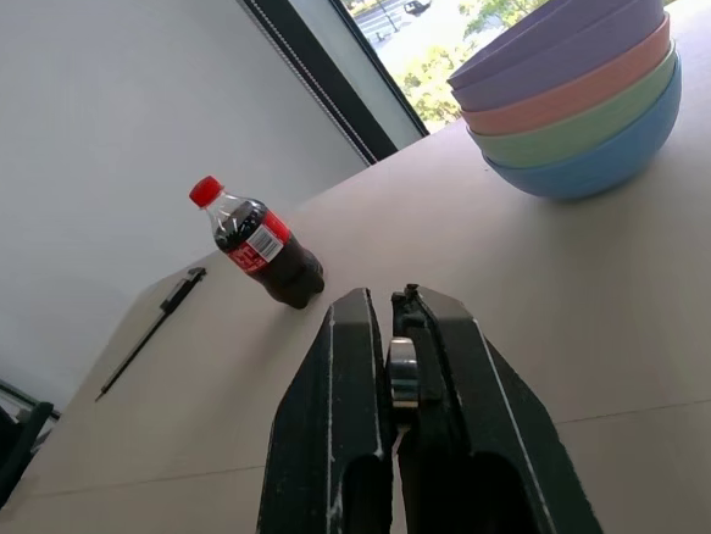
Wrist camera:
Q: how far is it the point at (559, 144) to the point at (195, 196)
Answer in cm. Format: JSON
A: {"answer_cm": 30.3}
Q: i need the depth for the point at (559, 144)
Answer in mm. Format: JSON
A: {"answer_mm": 294}
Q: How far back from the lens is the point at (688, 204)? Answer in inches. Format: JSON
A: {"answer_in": 11.0}
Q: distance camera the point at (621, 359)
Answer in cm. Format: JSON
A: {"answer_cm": 23.7}
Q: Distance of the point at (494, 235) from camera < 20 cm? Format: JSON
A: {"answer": false}
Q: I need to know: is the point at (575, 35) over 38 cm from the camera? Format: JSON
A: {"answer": false}
